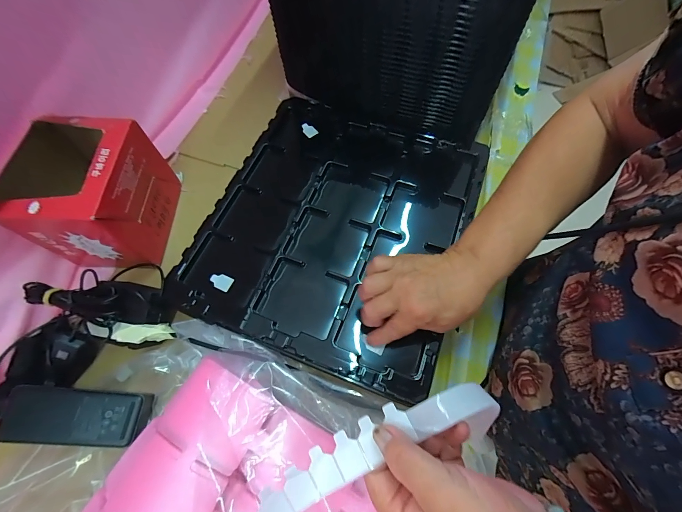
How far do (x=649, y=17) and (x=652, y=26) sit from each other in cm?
4.3

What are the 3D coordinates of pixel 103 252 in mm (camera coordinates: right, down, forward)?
(-316, -4, 418)

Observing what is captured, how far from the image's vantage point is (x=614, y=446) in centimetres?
18.1

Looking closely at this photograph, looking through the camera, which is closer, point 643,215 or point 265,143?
point 643,215

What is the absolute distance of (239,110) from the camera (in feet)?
1.980

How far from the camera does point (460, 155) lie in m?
0.464

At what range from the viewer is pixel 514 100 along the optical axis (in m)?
0.569

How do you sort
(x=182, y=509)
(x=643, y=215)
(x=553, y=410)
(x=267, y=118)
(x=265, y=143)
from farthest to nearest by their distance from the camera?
(x=267, y=118) > (x=265, y=143) > (x=182, y=509) > (x=553, y=410) > (x=643, y=215)

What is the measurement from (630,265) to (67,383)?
1.904 ft

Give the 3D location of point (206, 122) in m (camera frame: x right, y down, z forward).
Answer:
(-0.245, -0.242, 0.568)

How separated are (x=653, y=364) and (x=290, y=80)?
555mm

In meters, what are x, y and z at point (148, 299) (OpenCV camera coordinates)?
(-0.231, 0.053, 0.377)

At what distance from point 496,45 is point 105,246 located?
0.550 m

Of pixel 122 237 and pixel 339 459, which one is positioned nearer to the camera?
pixel 339 459

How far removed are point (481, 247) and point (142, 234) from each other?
423 mm

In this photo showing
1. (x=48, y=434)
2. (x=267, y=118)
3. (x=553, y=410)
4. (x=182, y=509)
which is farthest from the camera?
(x=267, y=118)

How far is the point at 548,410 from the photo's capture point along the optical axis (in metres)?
0.261

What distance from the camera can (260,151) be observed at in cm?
47.5

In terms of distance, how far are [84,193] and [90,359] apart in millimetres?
221

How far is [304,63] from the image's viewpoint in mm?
487

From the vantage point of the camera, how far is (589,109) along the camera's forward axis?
0.940 ft

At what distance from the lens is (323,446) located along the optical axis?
0.301 m
